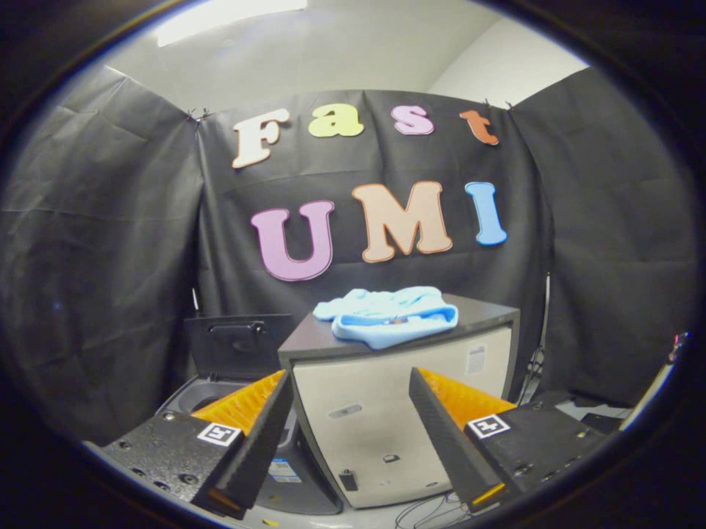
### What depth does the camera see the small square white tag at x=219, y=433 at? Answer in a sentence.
It's 0.054 m away.

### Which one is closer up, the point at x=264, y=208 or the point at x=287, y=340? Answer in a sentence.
The point at x=287, y=340 is closest.

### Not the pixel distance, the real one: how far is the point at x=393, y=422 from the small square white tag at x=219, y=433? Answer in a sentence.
I'd say 0.374 m.

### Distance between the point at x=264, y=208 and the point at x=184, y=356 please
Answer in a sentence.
I get 0.677 m.

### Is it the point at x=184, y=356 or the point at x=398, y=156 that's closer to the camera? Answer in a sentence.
The point at x=184, y=356 is nearer.

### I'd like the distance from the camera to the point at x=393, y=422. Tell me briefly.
0.320 m, roughly.

